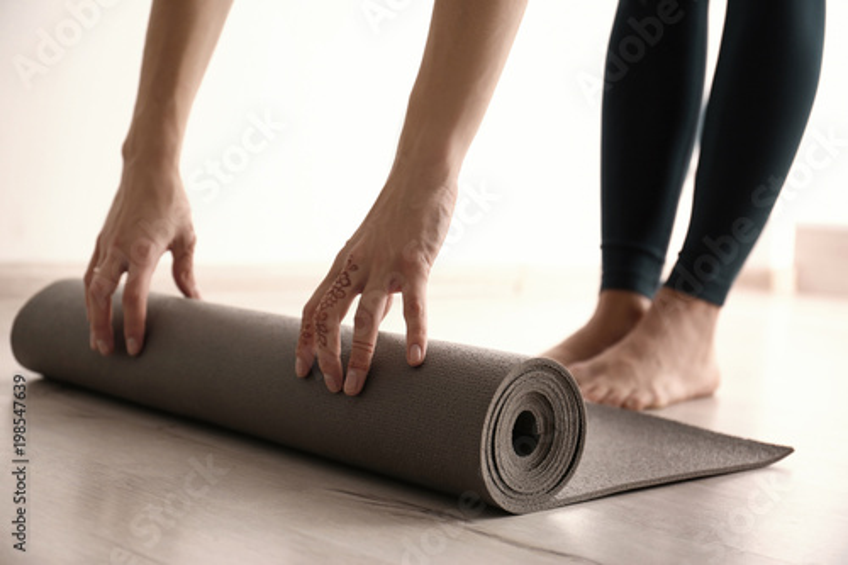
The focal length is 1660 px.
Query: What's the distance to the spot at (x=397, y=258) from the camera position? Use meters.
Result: 1.223 m.
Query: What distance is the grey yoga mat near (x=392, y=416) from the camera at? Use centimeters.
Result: The grey yoga mat near (x=392, y=416) sits about 122.8 cm away.
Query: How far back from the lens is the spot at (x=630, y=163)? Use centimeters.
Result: The depth is 175.2 cm.
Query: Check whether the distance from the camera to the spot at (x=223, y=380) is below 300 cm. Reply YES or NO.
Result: YES
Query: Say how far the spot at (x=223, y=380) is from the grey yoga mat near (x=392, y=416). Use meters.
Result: Straight line: 0.192 m.
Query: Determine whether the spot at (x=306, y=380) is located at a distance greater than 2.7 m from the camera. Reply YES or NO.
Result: NO
